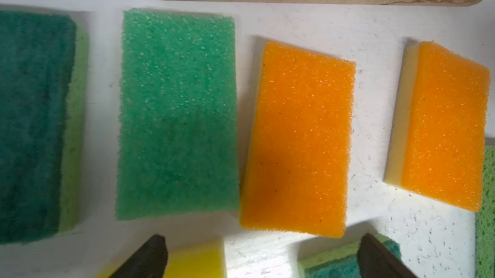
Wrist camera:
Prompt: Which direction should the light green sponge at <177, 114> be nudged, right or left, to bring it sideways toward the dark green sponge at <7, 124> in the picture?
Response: Left.

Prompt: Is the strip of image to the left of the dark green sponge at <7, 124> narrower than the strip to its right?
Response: Yes.

